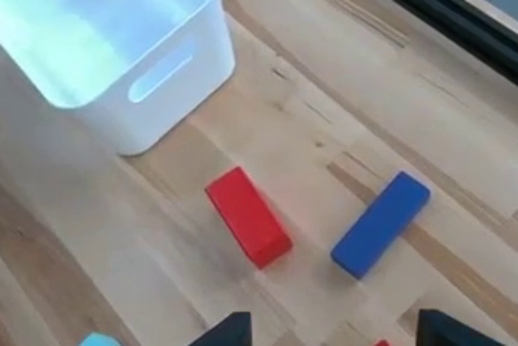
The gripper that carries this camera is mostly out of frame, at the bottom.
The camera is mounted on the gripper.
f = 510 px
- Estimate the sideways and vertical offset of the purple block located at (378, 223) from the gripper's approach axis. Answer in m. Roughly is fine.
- right by 0.04 meters, down by 0.05 meters
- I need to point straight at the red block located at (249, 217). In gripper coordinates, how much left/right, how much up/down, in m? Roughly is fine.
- left by 0.04 meters, down by 0.04 meters
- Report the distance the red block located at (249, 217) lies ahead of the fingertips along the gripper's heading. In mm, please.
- 220 millimeters
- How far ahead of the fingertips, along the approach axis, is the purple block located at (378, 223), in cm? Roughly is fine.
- 22 centimeters
